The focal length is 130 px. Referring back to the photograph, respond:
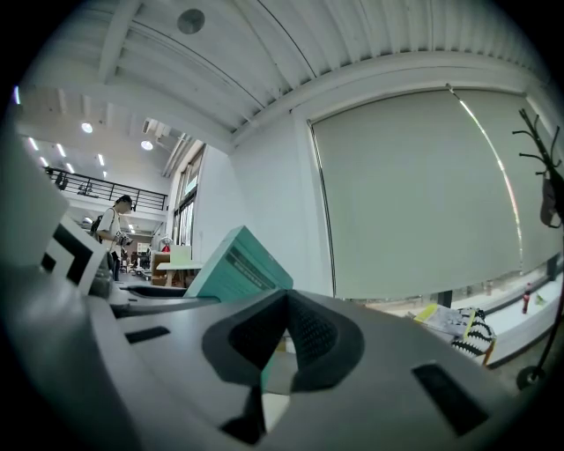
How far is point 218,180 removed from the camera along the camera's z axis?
1972 millimetres

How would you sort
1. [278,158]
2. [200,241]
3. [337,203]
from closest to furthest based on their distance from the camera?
[337,203] < [278,158] < [200,241]

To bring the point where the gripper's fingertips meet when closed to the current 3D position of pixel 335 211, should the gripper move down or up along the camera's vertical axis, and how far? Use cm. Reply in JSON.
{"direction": "up", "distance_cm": 16.8}

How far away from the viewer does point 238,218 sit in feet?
4.97

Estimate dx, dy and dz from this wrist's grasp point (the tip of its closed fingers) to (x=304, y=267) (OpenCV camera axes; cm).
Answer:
(15.6, 26.4, 87.0)

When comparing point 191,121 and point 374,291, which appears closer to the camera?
point 374,291

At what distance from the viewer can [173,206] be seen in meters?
5.25

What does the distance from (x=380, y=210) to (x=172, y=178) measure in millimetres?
8697

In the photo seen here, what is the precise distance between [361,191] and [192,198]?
14.831 ft

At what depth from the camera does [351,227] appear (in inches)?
39.53

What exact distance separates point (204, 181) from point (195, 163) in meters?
3.42

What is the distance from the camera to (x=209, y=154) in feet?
8.25

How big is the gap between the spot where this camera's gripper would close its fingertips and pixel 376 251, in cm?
104.3

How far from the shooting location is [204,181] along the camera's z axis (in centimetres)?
239.7

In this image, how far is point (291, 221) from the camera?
3.594 feet

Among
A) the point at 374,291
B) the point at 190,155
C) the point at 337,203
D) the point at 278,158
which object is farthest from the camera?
the point at 190,155

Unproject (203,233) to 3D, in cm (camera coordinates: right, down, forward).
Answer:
(-138.2, 14.4, 205.5)

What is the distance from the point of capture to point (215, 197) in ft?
6.38

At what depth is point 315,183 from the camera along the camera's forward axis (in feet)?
3.47

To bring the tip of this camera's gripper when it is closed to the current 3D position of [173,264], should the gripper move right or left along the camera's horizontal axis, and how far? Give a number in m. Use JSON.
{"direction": "left", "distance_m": 1.331}

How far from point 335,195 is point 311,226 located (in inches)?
15.63

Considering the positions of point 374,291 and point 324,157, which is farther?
point 324,157

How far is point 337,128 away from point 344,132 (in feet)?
0.35

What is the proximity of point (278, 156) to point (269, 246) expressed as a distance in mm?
904

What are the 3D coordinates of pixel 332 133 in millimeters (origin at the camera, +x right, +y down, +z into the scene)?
(489, -939, 1162)

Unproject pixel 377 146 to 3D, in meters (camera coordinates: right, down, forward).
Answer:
(0.796, -0.676, 0.910)

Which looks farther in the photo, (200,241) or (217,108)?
(200,241)
